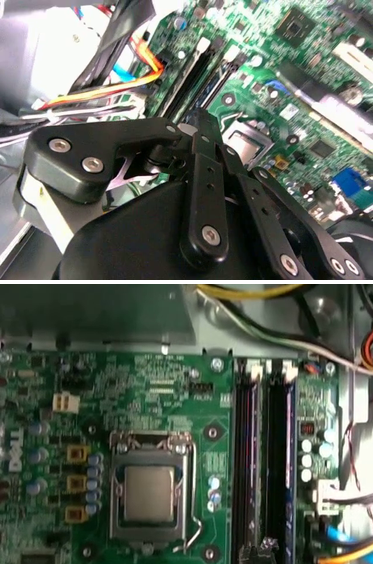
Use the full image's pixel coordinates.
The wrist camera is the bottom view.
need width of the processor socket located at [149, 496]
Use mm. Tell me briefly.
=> The breadth of the processor socket located at [149, 496] is about 30 mm.
